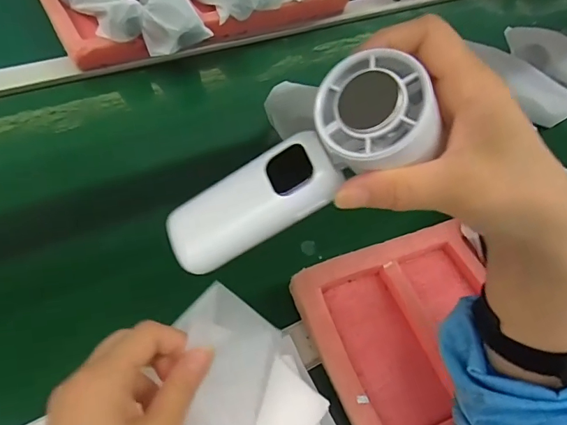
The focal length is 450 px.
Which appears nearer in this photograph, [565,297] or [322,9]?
[565,297]

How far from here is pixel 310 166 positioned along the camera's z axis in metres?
0.221

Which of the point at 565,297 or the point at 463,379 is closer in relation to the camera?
the point at 565,297

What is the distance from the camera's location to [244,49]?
716mm

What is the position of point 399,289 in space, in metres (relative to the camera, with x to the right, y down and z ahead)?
(0.107, 0.071, 0.409)

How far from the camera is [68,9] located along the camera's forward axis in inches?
23.48

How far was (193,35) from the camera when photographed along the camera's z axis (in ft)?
1.833

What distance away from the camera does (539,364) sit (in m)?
0.266

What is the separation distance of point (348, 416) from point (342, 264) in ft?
0.422

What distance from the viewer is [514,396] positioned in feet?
0.886

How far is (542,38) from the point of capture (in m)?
0.634

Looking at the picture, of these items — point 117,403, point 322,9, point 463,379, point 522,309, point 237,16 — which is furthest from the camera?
point 322,9

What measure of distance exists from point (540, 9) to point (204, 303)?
1.078 m

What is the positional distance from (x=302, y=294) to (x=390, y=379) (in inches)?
4.05

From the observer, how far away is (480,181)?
19.6cm

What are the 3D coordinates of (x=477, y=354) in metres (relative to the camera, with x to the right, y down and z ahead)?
(0.130, 0.095, 0.298)

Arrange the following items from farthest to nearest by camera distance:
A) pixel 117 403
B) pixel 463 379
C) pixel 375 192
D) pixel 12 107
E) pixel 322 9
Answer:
1. pixel 322 9
2. pixel 12 107
3. pixel 463 379
4. pixel 117 403
5. pixel 375 192

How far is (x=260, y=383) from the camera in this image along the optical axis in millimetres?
292

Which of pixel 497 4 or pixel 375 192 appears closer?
pixel 375 192

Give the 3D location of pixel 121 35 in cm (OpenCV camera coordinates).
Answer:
(-19.9, -22.0, 55.6)

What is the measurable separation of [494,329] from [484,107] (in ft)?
0.511

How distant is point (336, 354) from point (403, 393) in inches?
2.47

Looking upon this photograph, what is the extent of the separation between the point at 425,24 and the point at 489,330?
0.194 metres
